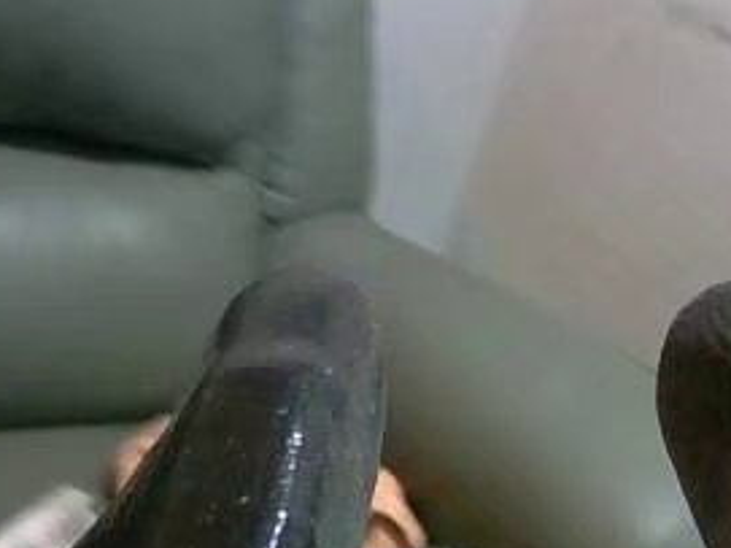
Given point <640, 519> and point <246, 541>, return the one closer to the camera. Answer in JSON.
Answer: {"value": "point <246, 541>"}
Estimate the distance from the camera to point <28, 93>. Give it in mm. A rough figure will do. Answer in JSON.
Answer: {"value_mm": 939}
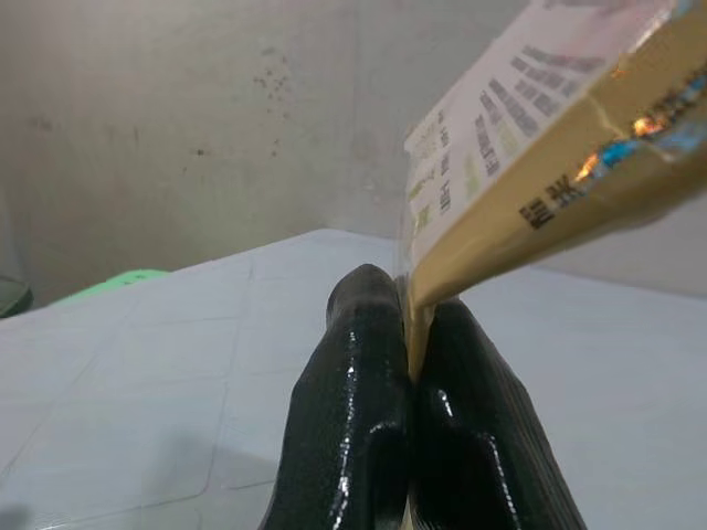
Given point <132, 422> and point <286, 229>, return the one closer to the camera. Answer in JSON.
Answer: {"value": "point <132, 422>"}
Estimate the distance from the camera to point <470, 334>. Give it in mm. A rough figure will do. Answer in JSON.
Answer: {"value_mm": 68}
